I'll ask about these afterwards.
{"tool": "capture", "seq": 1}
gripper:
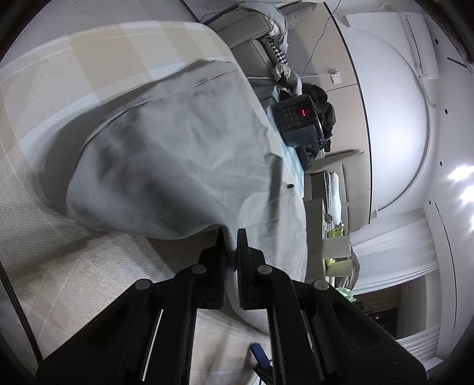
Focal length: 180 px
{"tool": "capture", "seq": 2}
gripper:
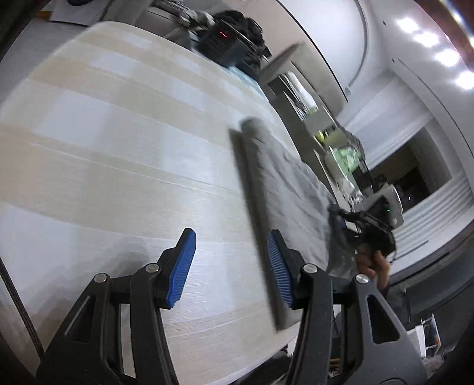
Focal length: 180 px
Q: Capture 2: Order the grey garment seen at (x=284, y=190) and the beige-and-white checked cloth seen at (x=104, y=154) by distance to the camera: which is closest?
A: the beige-and-white checked cloth
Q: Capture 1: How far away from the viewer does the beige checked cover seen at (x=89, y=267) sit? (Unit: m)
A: 0.090 metres
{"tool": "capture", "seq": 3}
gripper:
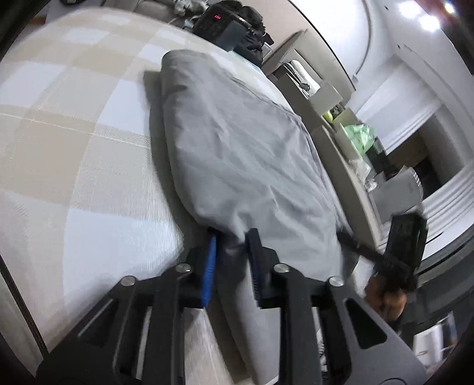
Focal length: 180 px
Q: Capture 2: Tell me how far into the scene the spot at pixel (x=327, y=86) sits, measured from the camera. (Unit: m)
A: 2.754 metres
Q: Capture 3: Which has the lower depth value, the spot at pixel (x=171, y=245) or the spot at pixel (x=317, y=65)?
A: the spot at pixel (x=171, y=245)
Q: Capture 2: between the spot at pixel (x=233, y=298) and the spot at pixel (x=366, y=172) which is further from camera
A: the spot at pixel (x=366, y=172)
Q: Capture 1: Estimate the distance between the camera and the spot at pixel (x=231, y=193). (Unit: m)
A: 0.262 metres
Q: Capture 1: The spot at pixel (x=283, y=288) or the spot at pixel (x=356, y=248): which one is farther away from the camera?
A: the spot at pixel (x=356, y=248)
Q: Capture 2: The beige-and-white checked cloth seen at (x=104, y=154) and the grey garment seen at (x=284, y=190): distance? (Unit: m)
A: 0.294 metres
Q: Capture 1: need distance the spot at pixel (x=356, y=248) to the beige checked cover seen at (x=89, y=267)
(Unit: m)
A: 4.280 metres
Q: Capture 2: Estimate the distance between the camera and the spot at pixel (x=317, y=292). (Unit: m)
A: 0.060 metres
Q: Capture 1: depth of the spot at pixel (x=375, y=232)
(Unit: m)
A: 2.988 metres
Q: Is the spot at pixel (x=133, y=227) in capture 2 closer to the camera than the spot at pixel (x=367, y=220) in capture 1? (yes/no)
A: yes
